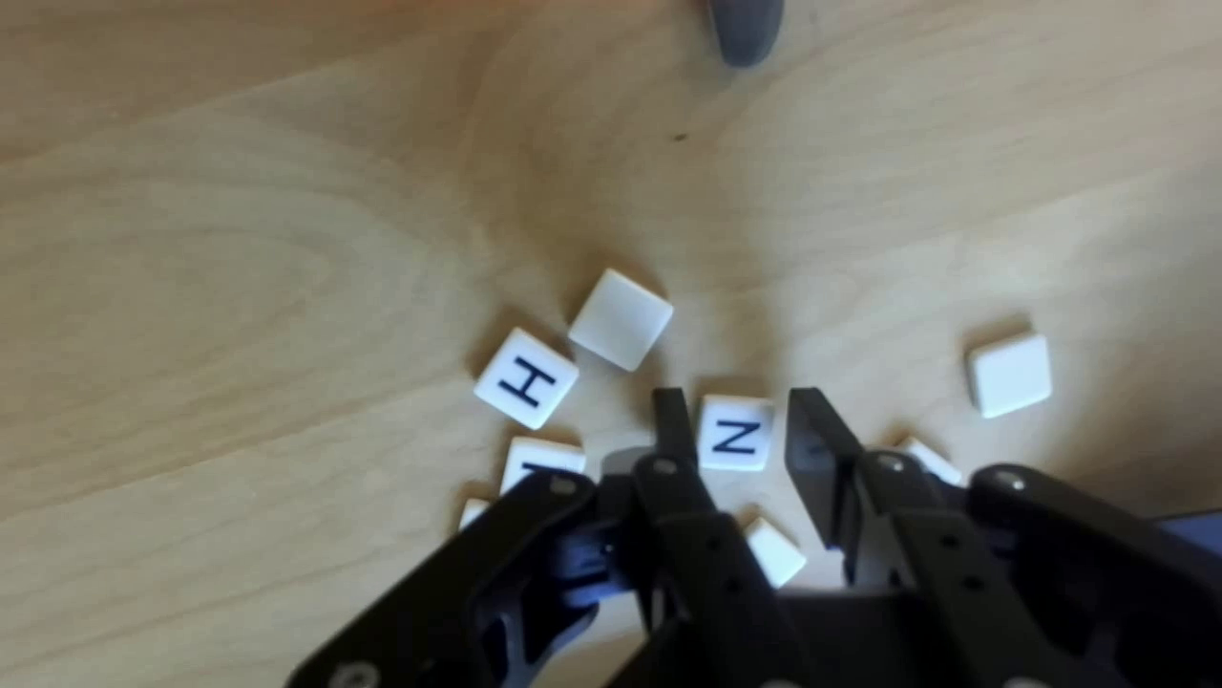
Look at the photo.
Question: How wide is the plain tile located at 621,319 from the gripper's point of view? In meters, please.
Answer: about 0.019 m

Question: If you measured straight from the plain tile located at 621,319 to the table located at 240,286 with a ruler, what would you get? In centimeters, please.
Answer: about 8.5 cm

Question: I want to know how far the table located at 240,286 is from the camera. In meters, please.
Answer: about 0.155 m

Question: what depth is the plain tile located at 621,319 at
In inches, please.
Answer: about 6.3 in

